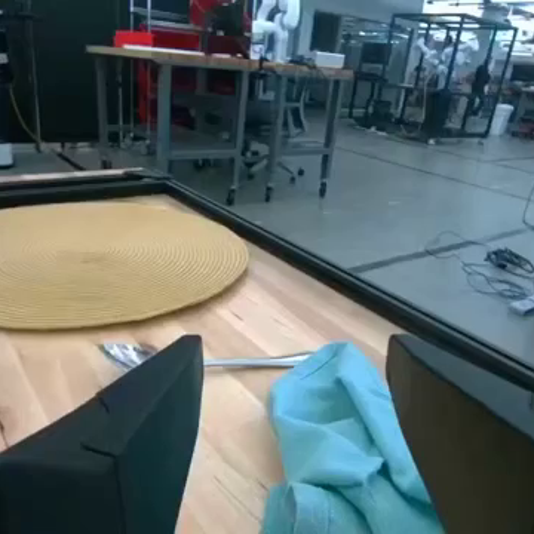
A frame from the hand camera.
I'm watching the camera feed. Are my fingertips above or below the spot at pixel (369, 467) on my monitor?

above

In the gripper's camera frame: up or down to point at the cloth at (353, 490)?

down

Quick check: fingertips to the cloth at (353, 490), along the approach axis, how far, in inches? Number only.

3

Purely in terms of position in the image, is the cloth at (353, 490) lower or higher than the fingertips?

lower

